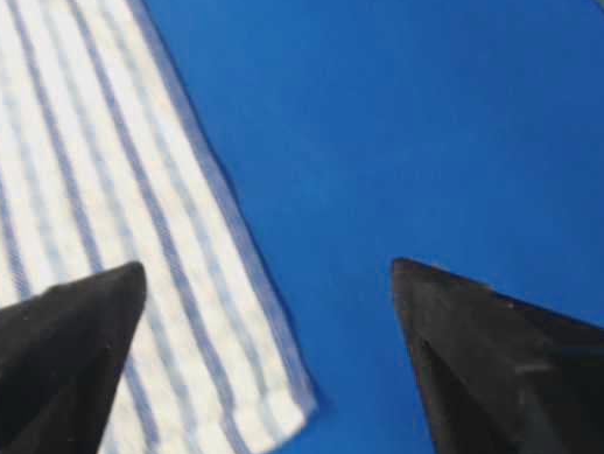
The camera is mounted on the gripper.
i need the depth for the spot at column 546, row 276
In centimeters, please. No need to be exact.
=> Around 29 cm
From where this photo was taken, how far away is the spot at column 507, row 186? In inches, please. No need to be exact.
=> Around 12 in
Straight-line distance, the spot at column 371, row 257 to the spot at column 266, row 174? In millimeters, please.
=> Around 54 mm
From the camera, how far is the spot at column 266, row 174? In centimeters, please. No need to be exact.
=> Around 30 cm
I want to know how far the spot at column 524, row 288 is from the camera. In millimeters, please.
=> Around 281 mm
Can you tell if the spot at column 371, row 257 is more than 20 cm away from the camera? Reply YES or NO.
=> YES
